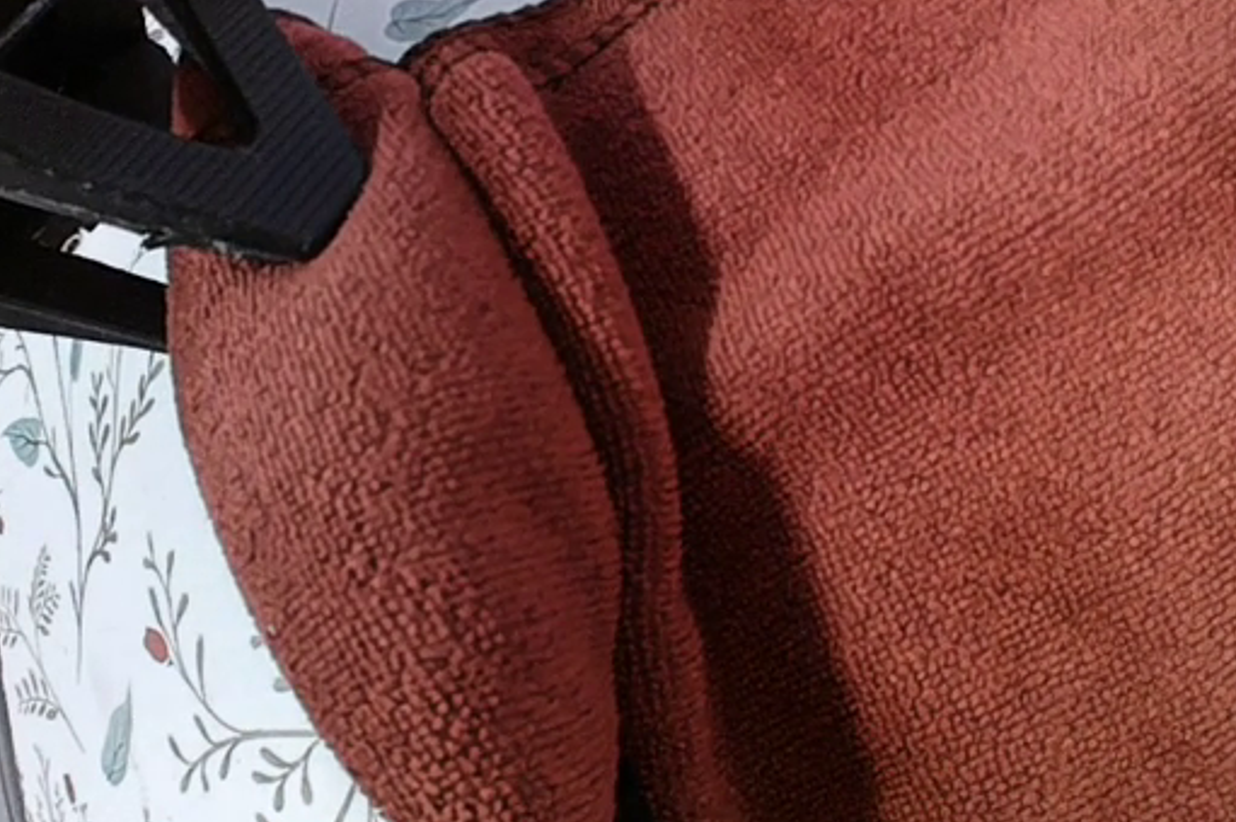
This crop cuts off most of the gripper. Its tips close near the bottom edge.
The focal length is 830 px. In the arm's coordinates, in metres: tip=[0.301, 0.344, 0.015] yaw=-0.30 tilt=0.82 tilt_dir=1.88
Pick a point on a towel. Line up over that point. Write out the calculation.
Towel: pixel (772, 409)
Where the gripper would land: (572, 775)
Error right in the picture ~ 0.029 m
Error up in the picture ~ 0.045 m
Picture right, in the arm's axes = (cos(yaw), sin(yaw)) = (cos(-0.30), sin(-0.30)) = (0.955, -0.296)
Picture up, in the arm's axes = (-sin(yaw), cos(yaw)) = (0.296, 0.955)
Move = error right * picture right + error up * picture up = 0.029 * (0.955, -0.296) + 0.045 * (0.296, 0.955) = (0.041, 0.034) m
Target = tip + move = (0.301, 0.344) + (0.041, 0.034) = (0.342, 0.378) m
Distance to move = sqrt(0.041**2 + 0.034**2) = 0.053 m
Lined up before moving (within 0.02 m)? 0.053 >= 0.02, so no
